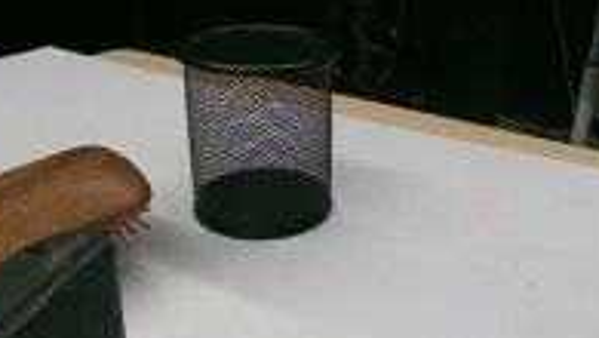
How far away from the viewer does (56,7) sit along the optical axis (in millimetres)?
1701

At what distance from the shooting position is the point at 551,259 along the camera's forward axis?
1.154ft

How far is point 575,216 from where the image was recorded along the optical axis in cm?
39.4

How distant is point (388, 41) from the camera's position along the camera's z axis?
2.262 meters

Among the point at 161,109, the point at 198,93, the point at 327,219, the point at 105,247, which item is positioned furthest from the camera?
the point at 161,109

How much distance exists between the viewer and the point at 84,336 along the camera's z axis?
0.081m

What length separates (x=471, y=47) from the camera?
2.114 m

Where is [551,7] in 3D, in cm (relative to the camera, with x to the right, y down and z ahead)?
(77.3, -49.3, 201.3)

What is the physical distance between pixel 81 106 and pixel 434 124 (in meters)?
0.300

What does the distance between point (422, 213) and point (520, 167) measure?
0.345 feet

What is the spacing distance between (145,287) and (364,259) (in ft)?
0.369

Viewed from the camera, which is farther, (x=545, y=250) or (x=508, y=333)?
(x=545, y=250)

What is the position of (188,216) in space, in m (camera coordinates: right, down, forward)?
(-0.064, 0.029, 0.400)

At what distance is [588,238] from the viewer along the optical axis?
0.371 m

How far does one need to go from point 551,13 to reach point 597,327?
1.919 meters

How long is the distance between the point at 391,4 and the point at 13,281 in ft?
7.431

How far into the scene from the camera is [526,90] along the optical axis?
2140mm

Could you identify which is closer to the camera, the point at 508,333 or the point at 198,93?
the point at 508,333

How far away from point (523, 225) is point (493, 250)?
38 millimetres

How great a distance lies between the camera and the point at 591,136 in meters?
1.681

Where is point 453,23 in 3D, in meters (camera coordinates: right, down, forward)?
(0.501, -0.471, 2.158)

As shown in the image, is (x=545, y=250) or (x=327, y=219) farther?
(x=327, y=219)

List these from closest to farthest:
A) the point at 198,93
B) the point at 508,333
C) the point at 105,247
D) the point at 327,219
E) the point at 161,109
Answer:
the point at 105,247, the point at 508,333, the point at 198,93, the point at 327,219, the point at 161,109
